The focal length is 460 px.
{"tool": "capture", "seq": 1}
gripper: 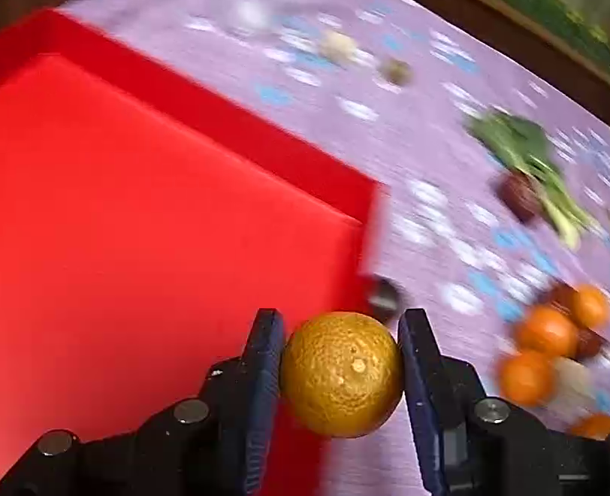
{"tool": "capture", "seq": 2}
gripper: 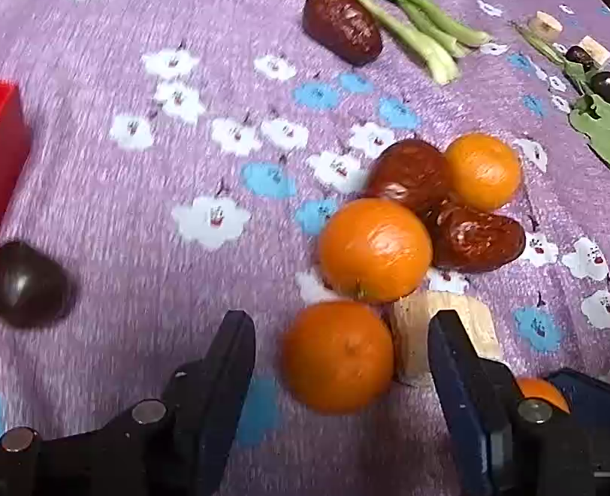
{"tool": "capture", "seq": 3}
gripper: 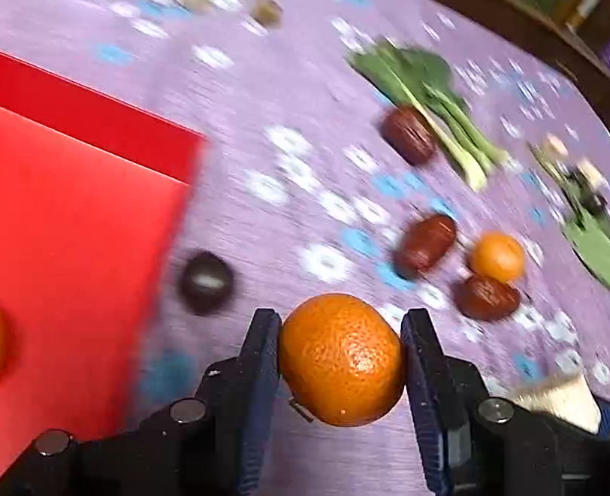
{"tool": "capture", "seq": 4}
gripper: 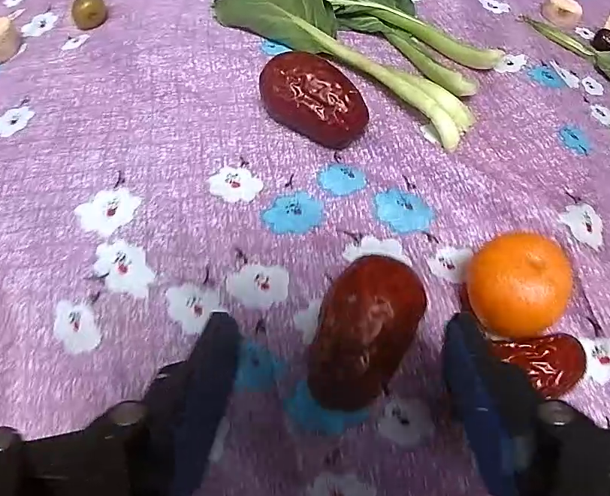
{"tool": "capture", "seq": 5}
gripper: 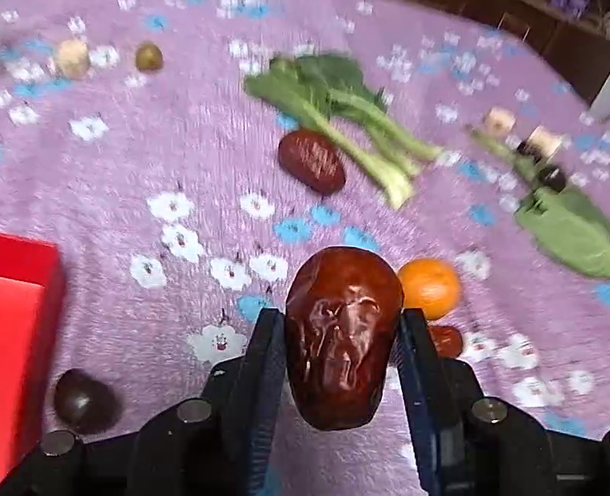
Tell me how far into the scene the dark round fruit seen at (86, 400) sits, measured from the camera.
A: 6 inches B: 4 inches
A: 6 inches
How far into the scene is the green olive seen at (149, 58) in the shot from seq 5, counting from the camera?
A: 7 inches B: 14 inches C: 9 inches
B: 14 inches
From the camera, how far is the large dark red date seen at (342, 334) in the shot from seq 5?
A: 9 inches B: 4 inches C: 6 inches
B: 4 inches
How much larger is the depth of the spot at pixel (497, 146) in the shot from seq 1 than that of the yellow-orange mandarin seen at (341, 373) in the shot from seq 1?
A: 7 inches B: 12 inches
B: 12 inches
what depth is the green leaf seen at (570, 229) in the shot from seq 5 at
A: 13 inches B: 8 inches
A: 13 inches
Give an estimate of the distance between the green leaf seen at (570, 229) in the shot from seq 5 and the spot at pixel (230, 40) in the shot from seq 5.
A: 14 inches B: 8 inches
A: 14 inches
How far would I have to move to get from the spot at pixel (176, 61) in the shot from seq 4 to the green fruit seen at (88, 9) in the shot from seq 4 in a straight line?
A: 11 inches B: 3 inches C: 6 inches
B: 3 inches
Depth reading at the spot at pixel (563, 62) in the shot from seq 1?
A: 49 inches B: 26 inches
A: 49 inches
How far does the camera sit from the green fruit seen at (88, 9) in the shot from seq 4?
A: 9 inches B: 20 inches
A: 9 inches
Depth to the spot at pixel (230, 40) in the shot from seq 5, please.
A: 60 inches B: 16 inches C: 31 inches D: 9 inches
B: 16 inches
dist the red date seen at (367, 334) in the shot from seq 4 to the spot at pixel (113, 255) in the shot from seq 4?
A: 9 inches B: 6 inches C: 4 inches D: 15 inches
C: 4 inches
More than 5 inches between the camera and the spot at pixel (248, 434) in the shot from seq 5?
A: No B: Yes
A: No
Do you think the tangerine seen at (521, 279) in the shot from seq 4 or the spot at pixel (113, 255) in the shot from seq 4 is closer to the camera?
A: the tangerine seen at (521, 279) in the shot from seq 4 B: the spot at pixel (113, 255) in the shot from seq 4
A: the tangerine seen at (521, 279) in the shot from seq 4
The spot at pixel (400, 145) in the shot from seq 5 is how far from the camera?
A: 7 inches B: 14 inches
B: 14 inches
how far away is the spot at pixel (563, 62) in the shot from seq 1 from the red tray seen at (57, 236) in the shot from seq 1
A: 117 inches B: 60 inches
B: 60 inches
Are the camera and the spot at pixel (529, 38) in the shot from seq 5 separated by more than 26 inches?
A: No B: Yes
B: Yes
